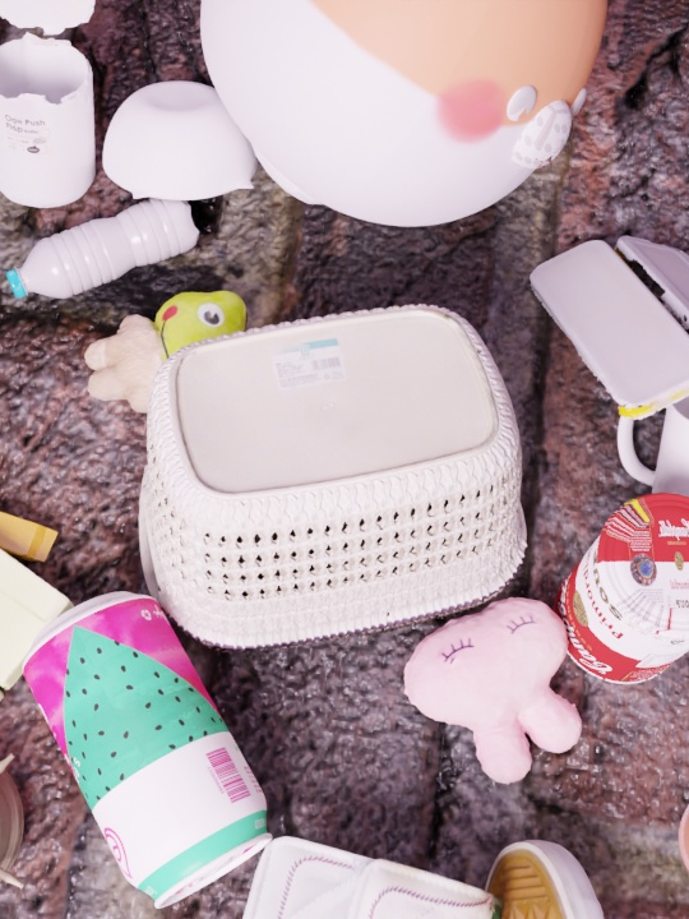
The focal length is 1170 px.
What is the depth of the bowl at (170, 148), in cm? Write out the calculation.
Edge pixels: (102, 162), (257, 163)
Real size ≈ 11.2 cm
Size in pixels = √((257 - 102)² + (163 - 162)²) = 155 px
Depth = focal length × real size / size in pixels = 1170 × 11.2 / 155 = 84.5 cm
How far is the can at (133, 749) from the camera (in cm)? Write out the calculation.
Edge pixels: (75, 606), (216, 879)
Real size ≈ 17.7 cm
Size in pixels = √((216 - 75)² + (879 - 606)²) = 307 px
Depth = focal length × real size / size in pixels = 1170 × 17.7 / 307 = 67.5 cm
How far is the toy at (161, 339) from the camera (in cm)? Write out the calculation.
Edge pixels: (96, 398), (224, 290)
Real size ≈ 11.5 cm
Size in pixels = √((224 - 96)² + (398 - 290)²) = 167 px
Depth = focal length × real size / size in pixels = 1170 × 11.5 / 167 = 80.6 cm
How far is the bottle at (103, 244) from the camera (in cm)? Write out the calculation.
Edge pixels: (9, 286), (191, 214)
Real size ≈ 13.9 cm
Size in pixels = √((191 - 9)² + (286 - 214)²) = 196 px
Depth = focal length × real size / size in pixels = 1170 × 13.9 / 196 = 83.0 cm
